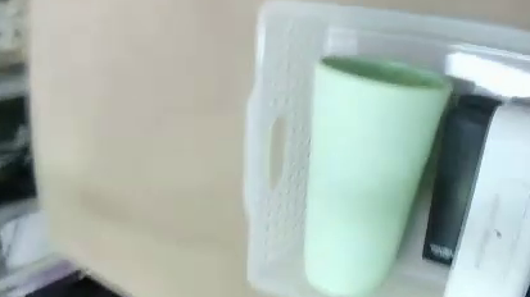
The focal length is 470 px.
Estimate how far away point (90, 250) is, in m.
0.68
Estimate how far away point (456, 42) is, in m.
0.30
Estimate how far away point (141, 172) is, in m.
0.53
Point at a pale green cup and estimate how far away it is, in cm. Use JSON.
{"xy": [376, 108], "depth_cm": 26.1}
